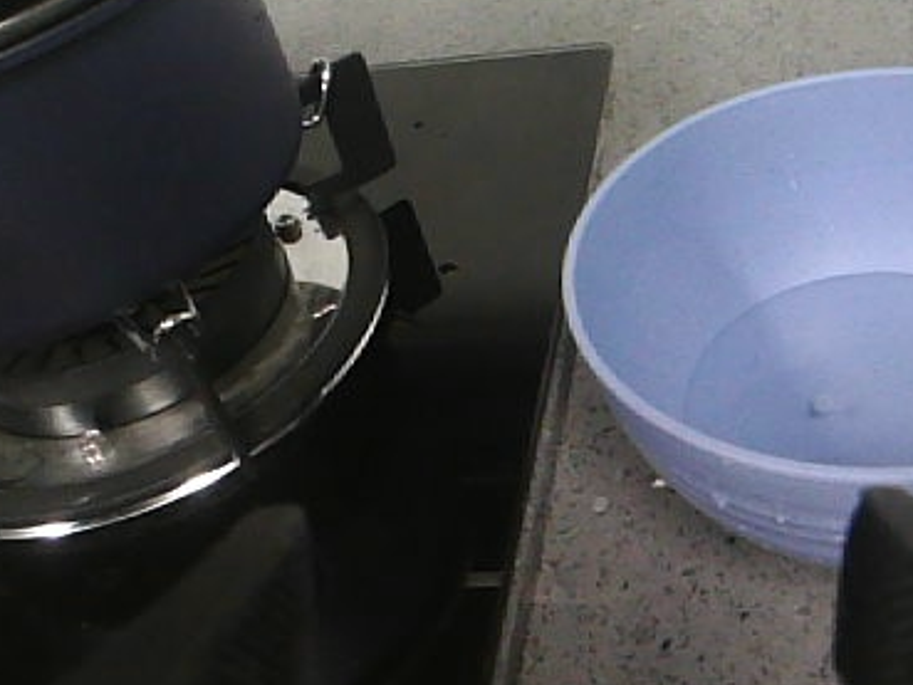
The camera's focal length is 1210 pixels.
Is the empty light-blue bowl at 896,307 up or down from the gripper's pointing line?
down
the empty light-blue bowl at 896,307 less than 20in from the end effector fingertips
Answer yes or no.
yes
